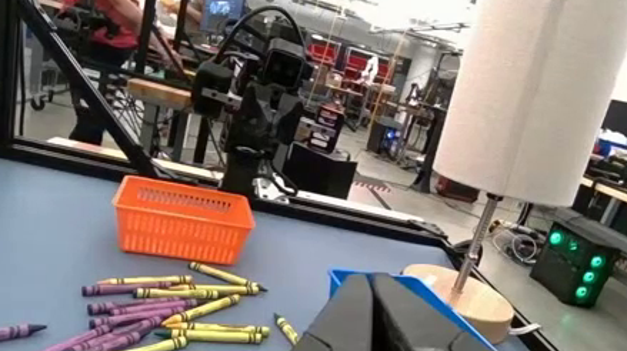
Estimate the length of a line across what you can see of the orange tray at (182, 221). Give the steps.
True size ~ 14.6 cm
Edges: (116, 212), (250, 230)
Size in pixels = sqrt((250 - 116)**2 + (230 - 212)**2) = 135 px
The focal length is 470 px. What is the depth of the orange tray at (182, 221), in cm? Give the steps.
Depth = focal length * true size / size in pixels = 470 * 14.6 / 135 = 50.8 cm
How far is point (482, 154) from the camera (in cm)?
47.7
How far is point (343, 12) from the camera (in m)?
3.92
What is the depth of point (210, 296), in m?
0.46
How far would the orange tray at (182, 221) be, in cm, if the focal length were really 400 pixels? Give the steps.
Depth = focal length * true size / size in pixels = 400 * 14.6 / 135 = 43.3 cm
